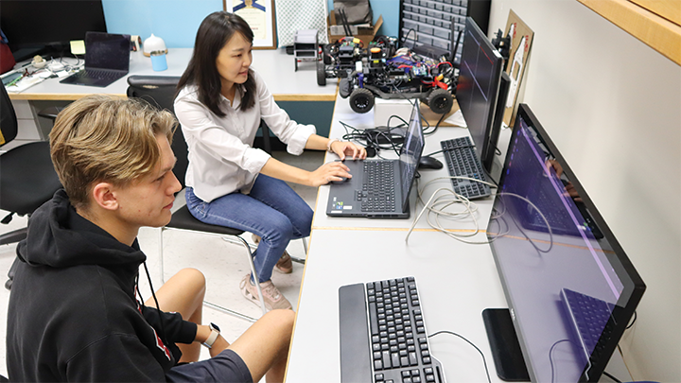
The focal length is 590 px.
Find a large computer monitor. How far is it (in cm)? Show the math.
Position in the image: (480, 89)
Opposite edges: (469, 17), (488, 170)
Span in the image = √((488 − 469)² + (170 − 17)²) = 154 px
Real span ≈ 44.0 cm
Distance = focal length × real span ÷ span in the image = 590 × 44.0 ÷ 154 = 168.6 cm
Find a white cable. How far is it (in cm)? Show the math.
Position in the image: (445, 204)
Opposite edges: (418, 200), (477, 219)
Span in the image = √((477 − 418)² + (219 − 200)²) = 62 px
Real span ≈ 17.3 cm
Distance = focal length × real span ÷ span in the image = 590 × 17.3 ÷ 62 = 164.6 cm
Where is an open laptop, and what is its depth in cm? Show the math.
Position in the image: (380, 181)
Opposite edges: (329, 216), (424, 138)
Span in the image = √((424 − 329)² + (216 − 138)²) = 123 px
Real span ≈ 35.2 cm
Distance = focal length × real span ÷ span in the image = 590 × 35.2 ÷ 123 = 168.8 cm
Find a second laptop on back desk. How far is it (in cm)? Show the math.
Position in the image: (102, 60)
Opposite edges: (78, 84), (127, 35)
Span in the image = √((127 − 78)² + (84 − 35)²) = 69 px
Real span ≈ 31.7 cm
Distance = focal length × real span ÷ span in the image = 590 × 31.7 ÷ 69 = 271.1 cm
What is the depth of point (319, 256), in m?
1.484
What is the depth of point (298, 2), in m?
2.815
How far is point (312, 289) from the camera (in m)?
1.392
